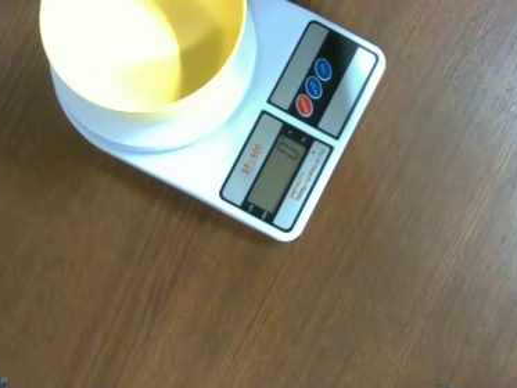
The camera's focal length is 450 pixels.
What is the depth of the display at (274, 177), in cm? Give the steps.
True span ≈ 5.3 cm
Edges: (259, 207), (294, 139)
Apparent span = √((294 − 259)² + (207 − 139)²) = 76 px
Depth = focal length × true span / apparent span = 450 × 5.3 / 76 = 31.4 cm
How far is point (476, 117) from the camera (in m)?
0.320
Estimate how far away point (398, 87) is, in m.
0.326
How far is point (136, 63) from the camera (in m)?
0.298
